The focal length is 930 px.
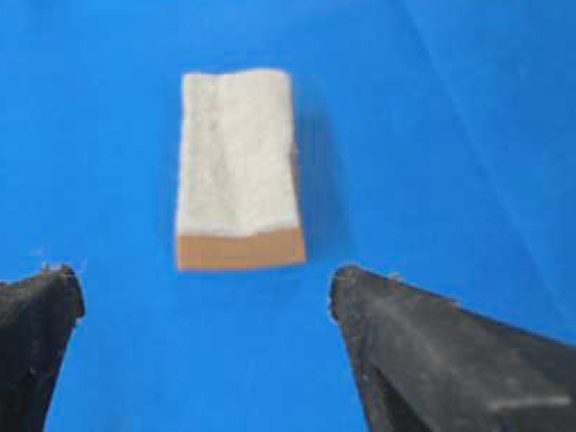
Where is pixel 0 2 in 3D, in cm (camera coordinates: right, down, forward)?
(-17.5, -13.1, 56.0)

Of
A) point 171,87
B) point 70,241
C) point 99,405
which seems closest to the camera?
point 99,405

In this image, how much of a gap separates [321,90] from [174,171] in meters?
0.094

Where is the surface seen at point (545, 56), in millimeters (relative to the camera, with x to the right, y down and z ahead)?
(138, -85, 512)

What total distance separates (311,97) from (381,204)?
0.269 feet

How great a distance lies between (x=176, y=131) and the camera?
0.482 meters

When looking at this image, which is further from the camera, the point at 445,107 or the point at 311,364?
the point at 445,107

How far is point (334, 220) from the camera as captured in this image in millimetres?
440

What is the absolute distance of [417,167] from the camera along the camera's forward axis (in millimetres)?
461

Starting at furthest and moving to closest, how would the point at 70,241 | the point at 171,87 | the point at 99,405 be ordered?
1. the point at 171,87
2. the point at 70,241
3. the point at 99,405

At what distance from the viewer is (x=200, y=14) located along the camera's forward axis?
0.546 meters

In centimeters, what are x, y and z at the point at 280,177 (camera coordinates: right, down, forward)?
(-0.4, -1.7, 42.2)

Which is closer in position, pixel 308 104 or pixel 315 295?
pixel 315 295

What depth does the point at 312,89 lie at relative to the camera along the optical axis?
0.501 metres

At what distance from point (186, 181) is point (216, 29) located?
0.146 m

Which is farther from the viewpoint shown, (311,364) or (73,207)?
(73,207)

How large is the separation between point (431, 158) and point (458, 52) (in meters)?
0.083

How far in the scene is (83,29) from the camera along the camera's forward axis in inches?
21.27

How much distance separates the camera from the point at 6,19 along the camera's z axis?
1.801 feet

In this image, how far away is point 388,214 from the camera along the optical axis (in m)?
0.441

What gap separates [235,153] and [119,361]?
11.3 cm

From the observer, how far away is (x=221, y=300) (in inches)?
16.22

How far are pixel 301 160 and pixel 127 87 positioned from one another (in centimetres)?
11.1
